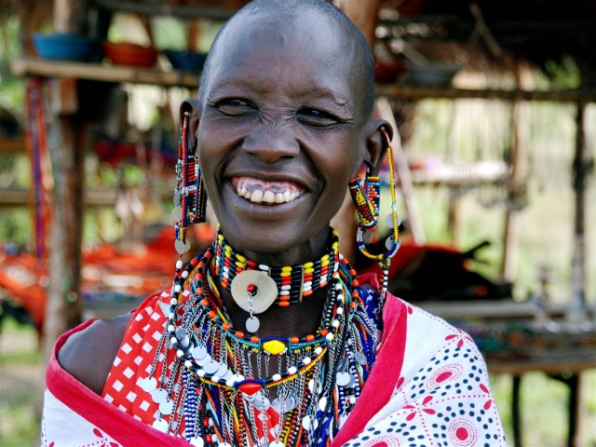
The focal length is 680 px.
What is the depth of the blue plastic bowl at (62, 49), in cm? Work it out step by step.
Endpoints: (33, 45), (101, 48)
Physical span ≈ 39.5 cm
Apparent span = √((101 - 33)² + (48 - 45)²) = 68 px
Depth = focal length × physical span / apparent span = 680 × 39.5 / 68 = 395.0 cm
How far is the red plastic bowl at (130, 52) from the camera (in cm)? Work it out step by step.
Endpoints: (103, 50), (157, 57)
Physical span ≈ 33.0 cm
Apparent span = √((157 - 103)² + (57 - 50)²) = 54 px
Depth = focal length × physical span / apparent span = 680 × 33.0 / 54 = 415.6 cm
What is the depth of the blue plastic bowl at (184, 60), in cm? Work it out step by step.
Endpoints: (162, 52), (206, 57)
Physical span ≈ 27.7 cm
Apparent span = √((206 - 162)² + (57 - 52)²) = 44 px
Depth = focal length × physical span / apparent span = 680 × 27.7 / 44 = 428.1 cm
